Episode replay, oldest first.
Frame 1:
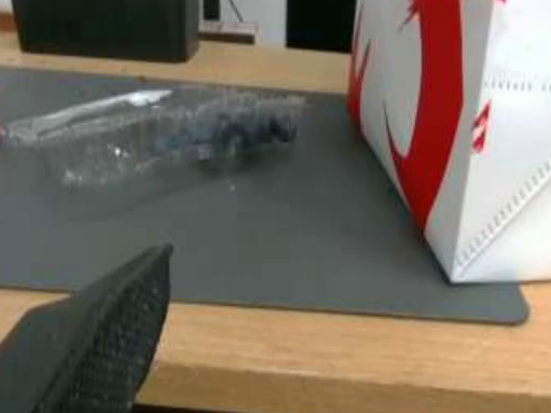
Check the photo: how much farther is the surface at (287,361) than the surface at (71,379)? 0.187 m.
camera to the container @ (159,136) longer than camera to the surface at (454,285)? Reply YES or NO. YES.
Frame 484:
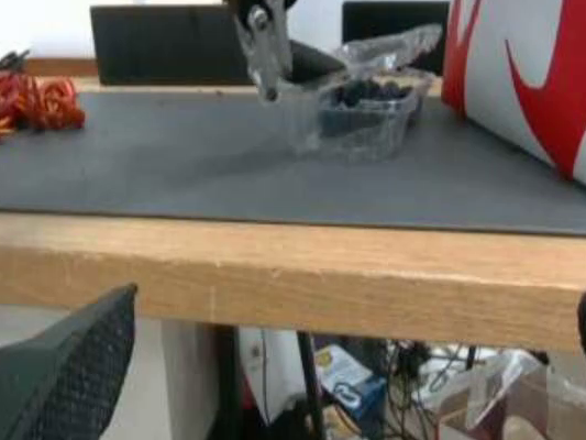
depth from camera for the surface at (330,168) 0.342 m.
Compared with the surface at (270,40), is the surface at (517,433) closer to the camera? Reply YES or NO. NO.
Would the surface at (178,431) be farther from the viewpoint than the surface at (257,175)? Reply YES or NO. YES.
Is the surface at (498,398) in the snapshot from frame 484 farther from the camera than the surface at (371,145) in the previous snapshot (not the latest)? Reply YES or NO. YES.
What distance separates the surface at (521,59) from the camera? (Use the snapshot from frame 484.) 0.348 m.
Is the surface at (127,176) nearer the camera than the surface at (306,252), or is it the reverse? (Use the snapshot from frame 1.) The surface at (306,252).
